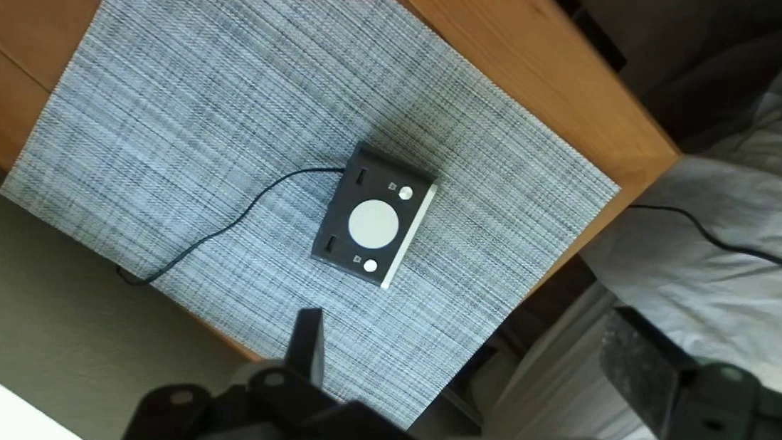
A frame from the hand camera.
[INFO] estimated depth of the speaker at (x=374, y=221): 409 mm
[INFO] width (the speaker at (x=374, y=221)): 70 mm
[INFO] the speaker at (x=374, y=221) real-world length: 99 mm
